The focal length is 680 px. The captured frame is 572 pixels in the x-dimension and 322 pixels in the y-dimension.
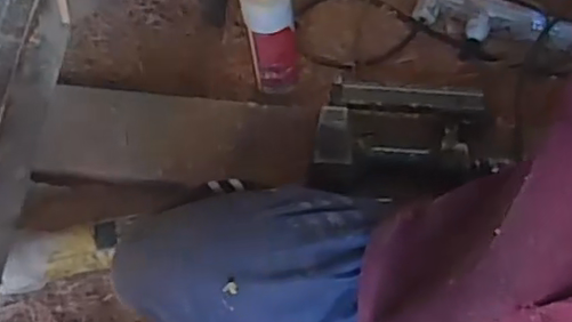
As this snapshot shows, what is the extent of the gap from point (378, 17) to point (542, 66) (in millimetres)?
268

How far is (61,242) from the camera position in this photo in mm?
890

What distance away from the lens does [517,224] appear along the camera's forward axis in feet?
1.061

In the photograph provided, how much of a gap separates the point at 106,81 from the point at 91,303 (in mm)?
336

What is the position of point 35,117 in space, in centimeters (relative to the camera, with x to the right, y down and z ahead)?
(-18.8, -3.3, 51.9)

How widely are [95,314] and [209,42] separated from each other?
45.7 centimetres

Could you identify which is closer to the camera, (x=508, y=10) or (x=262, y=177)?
(x=262, y=177)

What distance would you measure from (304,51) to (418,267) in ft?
1.916

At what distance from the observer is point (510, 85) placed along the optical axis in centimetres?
100.0

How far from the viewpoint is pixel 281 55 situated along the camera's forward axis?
3.121 feet

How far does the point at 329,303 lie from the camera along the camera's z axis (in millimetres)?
606

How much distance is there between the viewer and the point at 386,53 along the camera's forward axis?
1.057m

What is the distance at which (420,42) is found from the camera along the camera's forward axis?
1059 millimetres

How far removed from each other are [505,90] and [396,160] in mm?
259

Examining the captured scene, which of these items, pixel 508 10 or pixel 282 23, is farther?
pixel 508 10

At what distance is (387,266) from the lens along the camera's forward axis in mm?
550

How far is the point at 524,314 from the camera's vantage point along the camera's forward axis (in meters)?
0.297

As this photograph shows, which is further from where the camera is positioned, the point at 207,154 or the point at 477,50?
the point at 477,50

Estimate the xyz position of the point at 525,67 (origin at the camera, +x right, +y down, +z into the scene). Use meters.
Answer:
(0.356, -0.138, 0.996)

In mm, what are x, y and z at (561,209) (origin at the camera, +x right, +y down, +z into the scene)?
(116, 21, 285)

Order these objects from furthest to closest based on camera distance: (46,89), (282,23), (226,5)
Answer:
1. (226,5)
2. (282,23)
3. (46,89)

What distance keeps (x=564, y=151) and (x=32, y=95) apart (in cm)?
39.1

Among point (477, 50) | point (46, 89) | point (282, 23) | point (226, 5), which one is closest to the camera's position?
point (46, 89)
